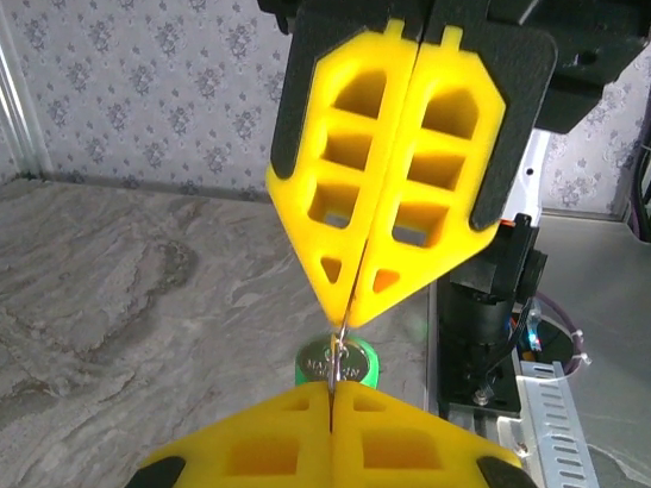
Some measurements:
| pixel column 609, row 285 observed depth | 56.4 centimetres |
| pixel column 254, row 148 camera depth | 78.1 centimetres |
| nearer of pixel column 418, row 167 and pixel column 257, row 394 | pixel column 418, row 167 |
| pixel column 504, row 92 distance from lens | 9.0 centimetres |
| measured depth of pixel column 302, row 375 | 11.4 centimetres |
